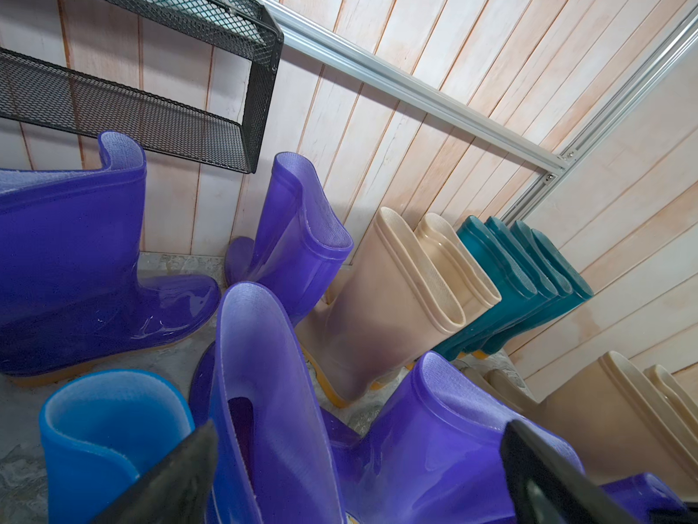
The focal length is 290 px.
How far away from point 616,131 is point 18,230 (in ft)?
3.06

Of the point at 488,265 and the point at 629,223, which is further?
the point at 629,223

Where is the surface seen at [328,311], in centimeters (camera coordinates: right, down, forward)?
(-3.0, 7.0, 43.6)

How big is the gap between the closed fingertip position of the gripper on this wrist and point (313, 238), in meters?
0.20

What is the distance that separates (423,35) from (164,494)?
53.6 cm

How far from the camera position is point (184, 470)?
0.08m

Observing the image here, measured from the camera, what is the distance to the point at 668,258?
544 millimetres

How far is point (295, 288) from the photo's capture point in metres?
0.33

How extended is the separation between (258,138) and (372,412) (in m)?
0.41

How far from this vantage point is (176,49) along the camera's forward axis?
14.28 inches

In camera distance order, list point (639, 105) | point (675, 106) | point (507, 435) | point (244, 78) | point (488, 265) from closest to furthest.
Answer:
1. point (507, 435)
2. point (244, 78)
3. point (488, 265)
4. point (675, 106)
5. point (639, 105)

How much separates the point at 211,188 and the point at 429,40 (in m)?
0.40

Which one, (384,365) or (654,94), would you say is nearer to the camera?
(384,365)

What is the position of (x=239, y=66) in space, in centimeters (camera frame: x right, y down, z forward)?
(-14.1, -23.8, 39.1)

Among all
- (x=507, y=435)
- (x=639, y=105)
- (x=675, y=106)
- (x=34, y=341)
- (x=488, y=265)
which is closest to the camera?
(x=507, y=435)

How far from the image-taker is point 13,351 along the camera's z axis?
0.958 ft

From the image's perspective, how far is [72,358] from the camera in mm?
328

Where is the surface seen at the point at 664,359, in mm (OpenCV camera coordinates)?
(618, 178, 545)

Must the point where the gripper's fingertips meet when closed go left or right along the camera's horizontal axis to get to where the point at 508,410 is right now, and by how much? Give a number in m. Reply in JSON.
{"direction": "right", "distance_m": 0.134}

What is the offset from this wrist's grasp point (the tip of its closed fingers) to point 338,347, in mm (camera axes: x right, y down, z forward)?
(-18, 62, 318)

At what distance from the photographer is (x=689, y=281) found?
0.52 metres

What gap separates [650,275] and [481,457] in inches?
24.15

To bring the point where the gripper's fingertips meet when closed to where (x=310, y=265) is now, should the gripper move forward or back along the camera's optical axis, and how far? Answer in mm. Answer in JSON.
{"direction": "forward", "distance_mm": 201}

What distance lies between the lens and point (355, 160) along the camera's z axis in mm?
543

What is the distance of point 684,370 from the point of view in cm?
52.4

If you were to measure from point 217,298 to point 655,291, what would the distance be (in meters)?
0.82
